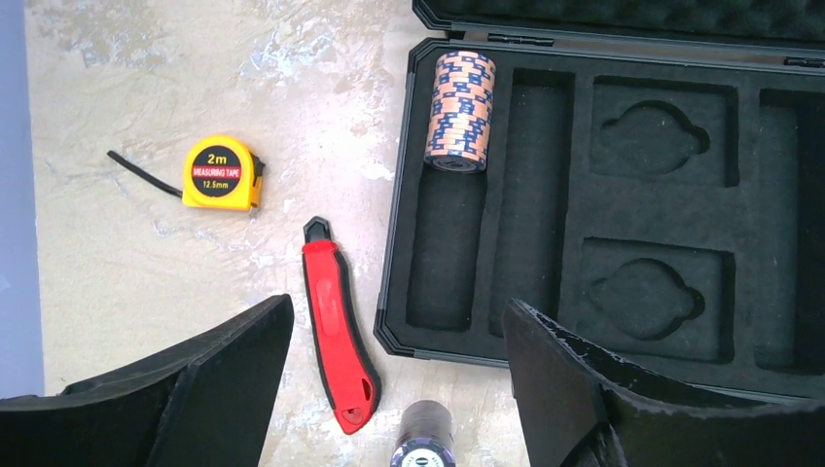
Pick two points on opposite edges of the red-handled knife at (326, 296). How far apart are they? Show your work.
Real span ~ 15.5 cm
Edge pixels: (306, 224), (363, 425)
Span in pixels = sqrt((363 - 306)**2 + (425 - 224)**2) = 209 px
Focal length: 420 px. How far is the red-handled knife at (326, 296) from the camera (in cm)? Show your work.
Depth = focal length * real span / span in pixels = 420 * 15.5 / 209 = 31.1 cm
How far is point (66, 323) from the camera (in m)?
0.343
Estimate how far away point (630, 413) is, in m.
0.061
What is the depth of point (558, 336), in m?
0.103
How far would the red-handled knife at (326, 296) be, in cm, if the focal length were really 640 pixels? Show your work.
Depth = focal length * real span / span in pixels = 640 * 15.5 / 209 = 47.5 cm
